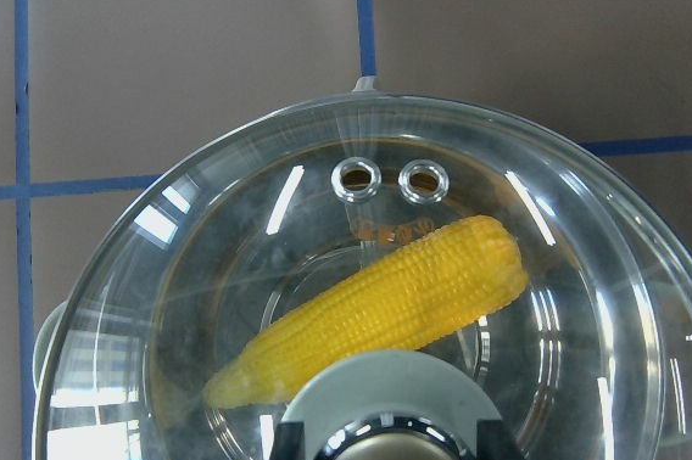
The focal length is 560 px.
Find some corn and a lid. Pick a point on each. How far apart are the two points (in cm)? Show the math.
Corn: pixel (459, 274), depth: about 27.4 cm
Lid: pixel (606, 271), depth: about 23.1 cm
Difference across the image: about 5.2 cm
Depth difference = 27.4 - 23.1 = 4.3 cm
Distance = sqrt(difference across the image^2 + depth difference^2) = sqrt(5.2^2 + 4.3^2) = 6.7 cm
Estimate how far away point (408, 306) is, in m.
0.274
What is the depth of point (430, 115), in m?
0.220
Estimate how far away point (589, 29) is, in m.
0.375
